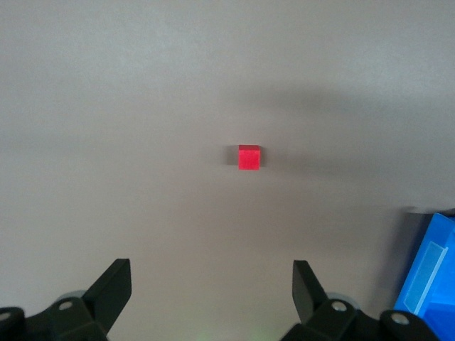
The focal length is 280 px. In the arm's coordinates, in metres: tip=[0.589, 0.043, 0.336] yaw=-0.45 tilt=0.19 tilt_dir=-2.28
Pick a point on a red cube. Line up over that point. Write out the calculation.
Red cube: pixel (249, 153)
Going straight down, the gripper lands at: (232, 158)
Offset right in the image: about 0.028 m
Offset up in the image: about 0.016 m
Image right, in the arm's axes = (cos(yaw), sin(yaw)) = (cos(-0.45), sin(-0.45)) = (0.900, -0.435)
Image up, in the arm's axes = (-sin(yaw), cos(yaw)) = (0.435, 0.900)
Move = offset right * image right + offset up * image up = 0.028 * (0.900, -0.435) + 0.016 * (0.435, 0.900) = (0.032, 0.002) m
Goal = tip + move = (0.589, 0.043) + (0.032, 0.002) = (0.621, 0.045) m
Distance to move = sqrt(0.032^2 + 0.002^2) = 0.032 m
Lined up before the move (within 0.02 m)? 0.032 >= 0.02, so no
